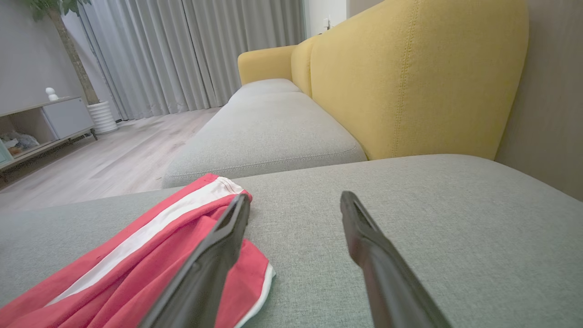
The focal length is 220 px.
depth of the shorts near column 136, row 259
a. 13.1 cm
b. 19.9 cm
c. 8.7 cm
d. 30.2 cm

b.

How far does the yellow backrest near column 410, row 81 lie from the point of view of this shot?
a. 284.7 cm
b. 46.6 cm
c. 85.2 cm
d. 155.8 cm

b.

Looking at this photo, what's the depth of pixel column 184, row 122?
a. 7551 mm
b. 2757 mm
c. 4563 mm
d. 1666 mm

b.

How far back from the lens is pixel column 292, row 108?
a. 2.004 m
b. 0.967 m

b.

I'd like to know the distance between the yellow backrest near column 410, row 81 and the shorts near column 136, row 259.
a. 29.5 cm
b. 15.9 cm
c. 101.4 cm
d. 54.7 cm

d.

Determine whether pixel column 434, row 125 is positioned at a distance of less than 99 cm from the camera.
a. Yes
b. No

a.

